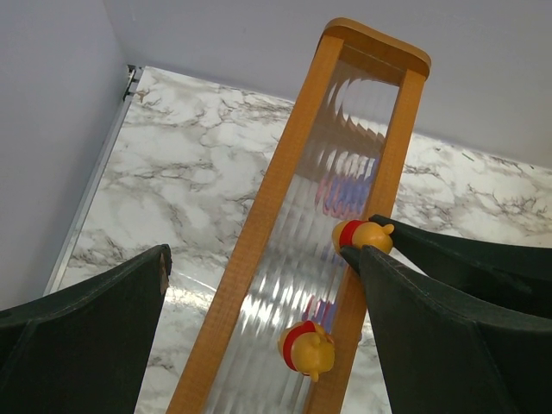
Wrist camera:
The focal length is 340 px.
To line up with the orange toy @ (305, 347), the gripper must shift right.
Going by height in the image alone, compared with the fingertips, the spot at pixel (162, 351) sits lower.
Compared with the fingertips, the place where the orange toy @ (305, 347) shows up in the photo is lower.
